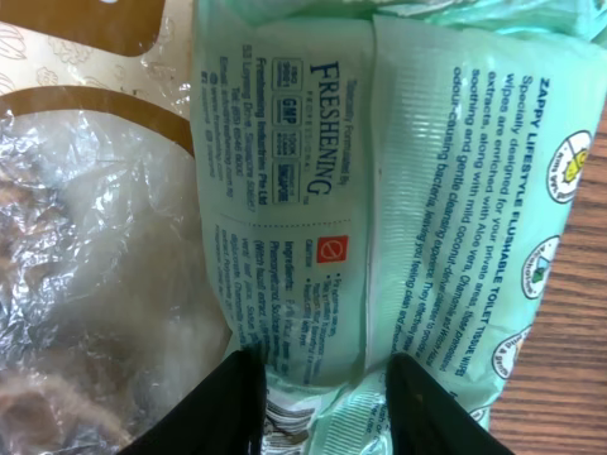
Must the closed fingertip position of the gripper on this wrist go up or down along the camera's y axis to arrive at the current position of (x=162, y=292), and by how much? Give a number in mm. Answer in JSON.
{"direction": "up", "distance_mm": 20}

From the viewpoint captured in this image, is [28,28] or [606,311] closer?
[28,28]

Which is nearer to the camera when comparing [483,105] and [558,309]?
[483,105]

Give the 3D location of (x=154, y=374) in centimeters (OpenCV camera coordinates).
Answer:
(-3.4, 3.4, 9.7)

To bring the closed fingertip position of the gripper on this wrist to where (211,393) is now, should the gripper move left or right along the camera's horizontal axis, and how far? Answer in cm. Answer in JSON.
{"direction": "left", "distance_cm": 1.9}

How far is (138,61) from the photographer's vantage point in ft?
0.254

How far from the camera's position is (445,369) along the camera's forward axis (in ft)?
0.303

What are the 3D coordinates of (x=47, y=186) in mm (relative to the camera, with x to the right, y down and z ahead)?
(-50, -8, 82)

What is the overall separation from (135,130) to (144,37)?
0.017 meters

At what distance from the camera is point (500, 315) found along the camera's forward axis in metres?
0.086

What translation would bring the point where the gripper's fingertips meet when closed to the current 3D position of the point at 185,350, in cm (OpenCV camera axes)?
(-3.1, -0.5, 0.2)

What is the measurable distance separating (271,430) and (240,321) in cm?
3.1

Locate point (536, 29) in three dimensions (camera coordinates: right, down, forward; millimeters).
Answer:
(42, -35, 71)

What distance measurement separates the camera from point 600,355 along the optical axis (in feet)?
0.357

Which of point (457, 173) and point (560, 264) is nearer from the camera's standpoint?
point (457, 173)

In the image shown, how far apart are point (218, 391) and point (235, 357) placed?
0.050 feet

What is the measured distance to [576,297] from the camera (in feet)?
0.342

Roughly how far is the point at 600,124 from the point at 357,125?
6.4 centimetres

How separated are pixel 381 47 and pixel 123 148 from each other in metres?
0.052

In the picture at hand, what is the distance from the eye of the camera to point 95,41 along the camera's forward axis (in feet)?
0.251

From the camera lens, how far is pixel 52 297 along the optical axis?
0.086 m

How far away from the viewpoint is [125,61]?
77 millimetres

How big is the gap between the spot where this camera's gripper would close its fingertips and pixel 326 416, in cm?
1.2

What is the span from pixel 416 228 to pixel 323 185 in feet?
0.069

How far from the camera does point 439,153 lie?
73mm
